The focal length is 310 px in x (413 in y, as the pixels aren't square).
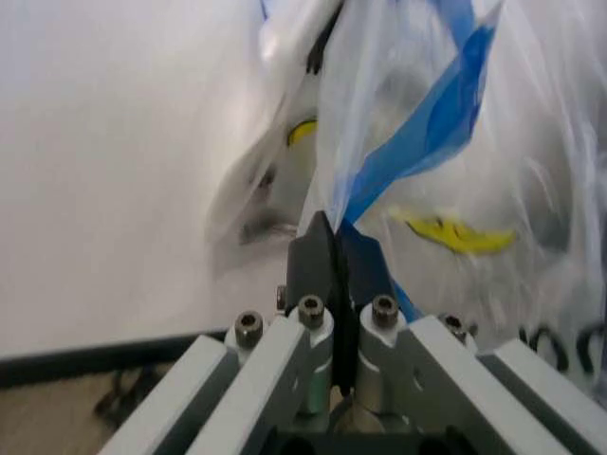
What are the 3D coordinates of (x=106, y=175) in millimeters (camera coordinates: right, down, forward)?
(-238, -48, 375)

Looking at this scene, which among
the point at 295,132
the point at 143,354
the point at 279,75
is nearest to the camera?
the point at 279,75

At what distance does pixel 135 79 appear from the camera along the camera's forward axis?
0.334 metres

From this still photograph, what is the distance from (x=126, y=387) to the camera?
522 mm

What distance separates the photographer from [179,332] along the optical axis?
54.5cm

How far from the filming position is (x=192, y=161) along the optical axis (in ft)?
1.313

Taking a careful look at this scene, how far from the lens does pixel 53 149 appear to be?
342 millimetres

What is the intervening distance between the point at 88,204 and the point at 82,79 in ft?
0.397

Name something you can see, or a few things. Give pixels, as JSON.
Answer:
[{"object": "blue handle strip", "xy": [432, 133]}]

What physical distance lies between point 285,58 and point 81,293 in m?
0.390

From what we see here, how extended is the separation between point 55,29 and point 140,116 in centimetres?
9.1

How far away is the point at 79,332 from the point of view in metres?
0.479

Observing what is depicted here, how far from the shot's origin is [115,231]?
0.415 m

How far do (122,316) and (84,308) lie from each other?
0.052 m

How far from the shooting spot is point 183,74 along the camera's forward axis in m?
0.347

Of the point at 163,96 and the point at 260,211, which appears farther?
the point at 260,211

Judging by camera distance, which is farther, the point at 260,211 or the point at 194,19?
the point at 260,211

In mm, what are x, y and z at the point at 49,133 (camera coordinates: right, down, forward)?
(-274, -78, 334)
